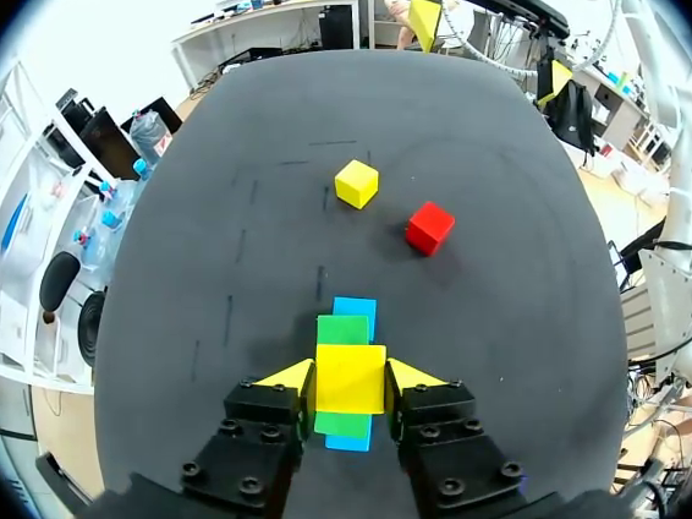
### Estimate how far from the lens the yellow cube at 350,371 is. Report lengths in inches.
Its depth is about 4.4 in.

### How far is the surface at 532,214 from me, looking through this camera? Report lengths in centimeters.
About 24.0 cm from the camera.

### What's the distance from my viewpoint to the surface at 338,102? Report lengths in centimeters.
Approximately 34.1 cm.

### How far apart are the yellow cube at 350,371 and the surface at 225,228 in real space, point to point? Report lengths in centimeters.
It's about 21.3 cm.

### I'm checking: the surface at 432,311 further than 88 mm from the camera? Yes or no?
yes

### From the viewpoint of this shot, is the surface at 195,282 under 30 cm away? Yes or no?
yes

